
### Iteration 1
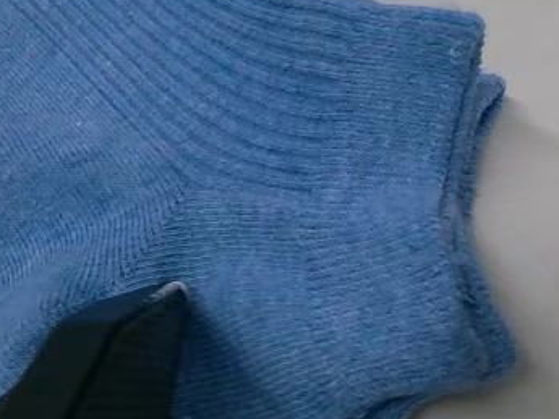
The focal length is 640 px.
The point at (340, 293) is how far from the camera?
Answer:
~9.3 cm
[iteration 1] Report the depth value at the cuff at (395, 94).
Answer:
~10.4 cm

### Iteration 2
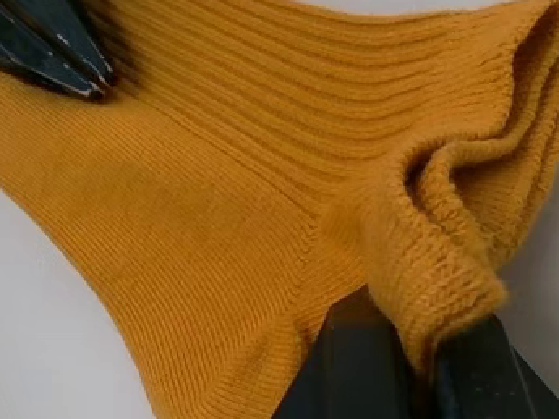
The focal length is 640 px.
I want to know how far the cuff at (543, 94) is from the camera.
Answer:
~9.8 cm
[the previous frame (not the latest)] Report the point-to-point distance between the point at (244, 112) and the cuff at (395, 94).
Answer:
~2.9 cm
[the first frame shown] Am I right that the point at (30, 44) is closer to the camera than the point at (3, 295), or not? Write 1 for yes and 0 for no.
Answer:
0
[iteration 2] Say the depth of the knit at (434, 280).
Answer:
~6.7 cm
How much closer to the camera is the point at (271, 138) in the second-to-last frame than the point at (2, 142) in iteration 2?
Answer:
5.7 cm
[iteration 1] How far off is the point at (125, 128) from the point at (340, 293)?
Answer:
~5.5 cm
